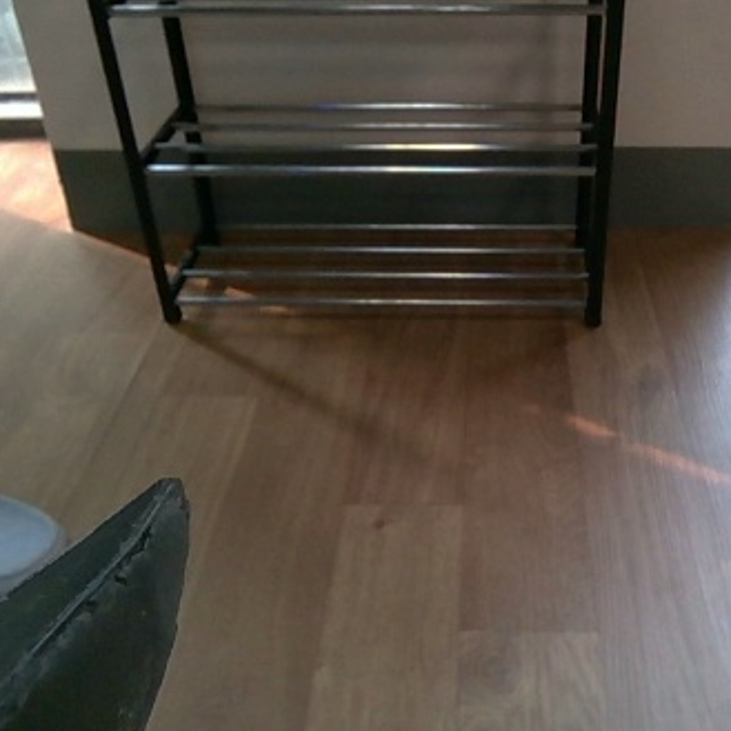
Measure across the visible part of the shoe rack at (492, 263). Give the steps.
Actual span ≈ 53.2 cm
Edge pixels: (98, 47), (621, 47)
Span in pixels = 621 - 98 = 523 px
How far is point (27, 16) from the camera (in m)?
1.09
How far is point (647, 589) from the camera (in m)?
0.70
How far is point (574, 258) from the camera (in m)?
1.16
